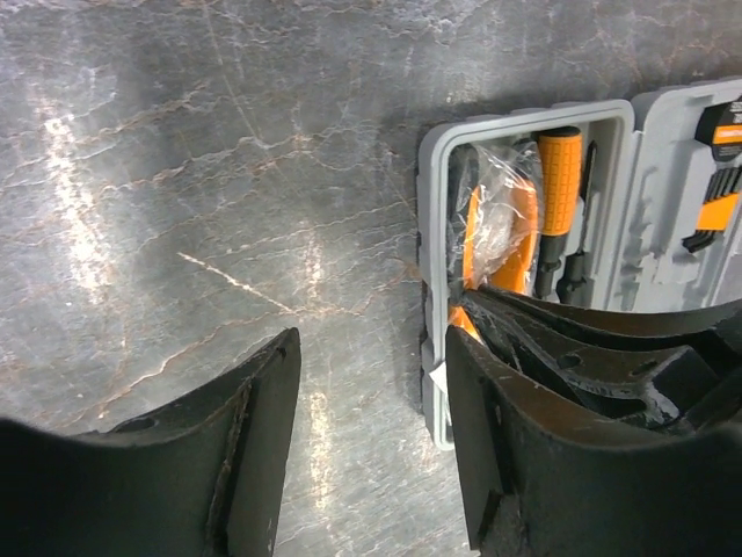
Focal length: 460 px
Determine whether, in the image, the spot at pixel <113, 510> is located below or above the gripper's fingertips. Below
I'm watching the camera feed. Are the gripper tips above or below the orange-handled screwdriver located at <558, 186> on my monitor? Below
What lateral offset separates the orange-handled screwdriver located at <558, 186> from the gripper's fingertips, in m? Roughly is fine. right 0.09
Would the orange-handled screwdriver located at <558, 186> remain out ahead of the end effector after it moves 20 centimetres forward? No
